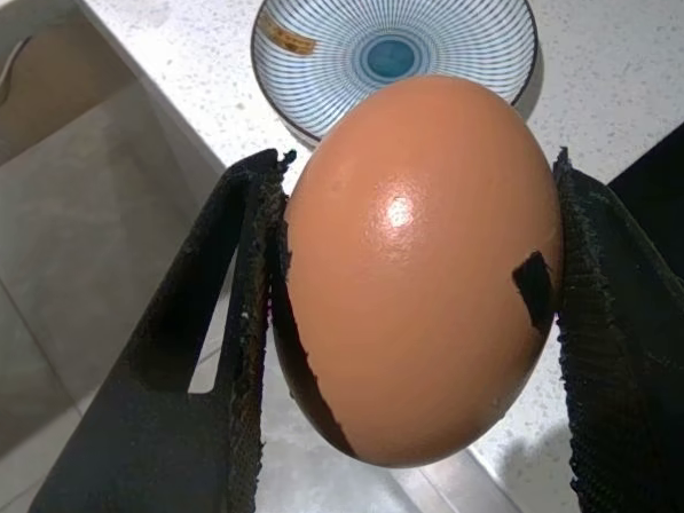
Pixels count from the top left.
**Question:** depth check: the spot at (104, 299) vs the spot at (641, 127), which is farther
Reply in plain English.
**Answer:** Given the spot at (104, 299) and the spot at (641, 127), the farther one from the lens is the spot at (104, 299).

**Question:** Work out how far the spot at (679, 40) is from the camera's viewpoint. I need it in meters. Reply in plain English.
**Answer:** The range from the camera to the spot at (679, 40) is 0.487 meters.

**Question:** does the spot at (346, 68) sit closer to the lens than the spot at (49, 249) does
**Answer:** Yes

